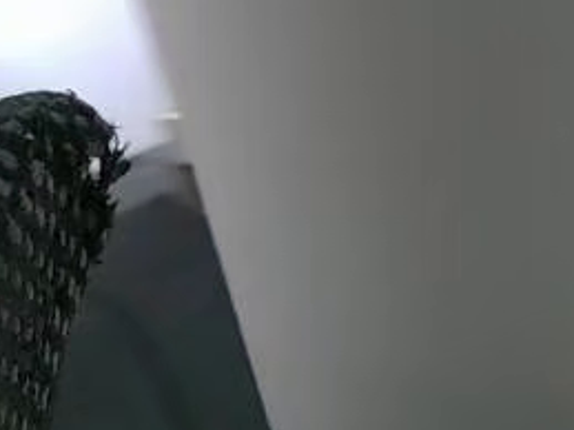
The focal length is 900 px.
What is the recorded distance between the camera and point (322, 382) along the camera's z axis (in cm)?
6.1

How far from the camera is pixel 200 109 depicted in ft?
0.186

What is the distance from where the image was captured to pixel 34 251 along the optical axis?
74 mm

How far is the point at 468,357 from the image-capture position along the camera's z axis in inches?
2.16

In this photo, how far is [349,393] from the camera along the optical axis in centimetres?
6.0

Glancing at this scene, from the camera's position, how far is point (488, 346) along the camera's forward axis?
0.054 m

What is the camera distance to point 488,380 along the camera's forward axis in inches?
2.17

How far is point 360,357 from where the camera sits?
0.190 feet

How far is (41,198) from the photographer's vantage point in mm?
79
